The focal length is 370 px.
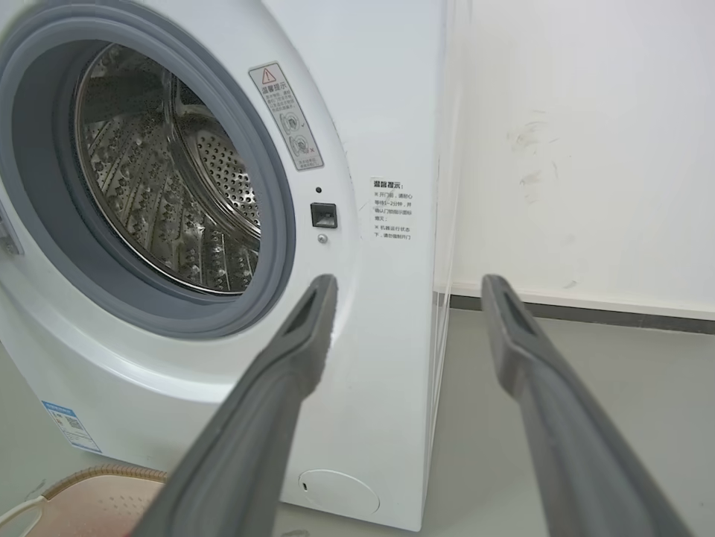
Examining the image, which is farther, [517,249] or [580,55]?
[517,249]

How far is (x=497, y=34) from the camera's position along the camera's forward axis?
69.1cm

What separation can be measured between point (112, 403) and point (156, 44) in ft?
1.580

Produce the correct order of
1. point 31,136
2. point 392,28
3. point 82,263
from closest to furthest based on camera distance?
point 392,28 < point 31,136 < point 82,263

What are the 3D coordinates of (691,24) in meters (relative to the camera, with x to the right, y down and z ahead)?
(0.610, -0.450, 0.576)

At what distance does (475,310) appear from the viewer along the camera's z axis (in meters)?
0.992

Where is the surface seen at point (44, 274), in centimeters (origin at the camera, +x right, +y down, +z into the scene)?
(-38.3, 0.8, 48.6)

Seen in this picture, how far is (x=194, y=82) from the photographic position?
30.1 centimetres

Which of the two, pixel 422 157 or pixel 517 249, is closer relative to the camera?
pixel 422 157

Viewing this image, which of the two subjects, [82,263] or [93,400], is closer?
[82,263]

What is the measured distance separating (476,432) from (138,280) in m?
0.602

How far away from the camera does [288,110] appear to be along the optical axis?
0.293 meters

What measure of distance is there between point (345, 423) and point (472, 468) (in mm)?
318

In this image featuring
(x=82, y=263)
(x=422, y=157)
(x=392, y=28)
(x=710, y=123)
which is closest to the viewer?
(x=392, y=28)

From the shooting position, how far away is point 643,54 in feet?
2.043

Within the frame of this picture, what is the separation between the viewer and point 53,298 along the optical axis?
0.503m

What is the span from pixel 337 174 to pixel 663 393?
82.1cm

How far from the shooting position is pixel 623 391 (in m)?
0.698

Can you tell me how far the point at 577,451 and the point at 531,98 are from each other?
32.82 inches

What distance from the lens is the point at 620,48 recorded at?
0.633m

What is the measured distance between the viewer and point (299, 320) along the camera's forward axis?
9.7 centimetres

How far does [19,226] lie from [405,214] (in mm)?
462

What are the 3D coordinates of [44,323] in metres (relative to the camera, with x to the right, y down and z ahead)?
(-0.399, 0.070, 0.506)
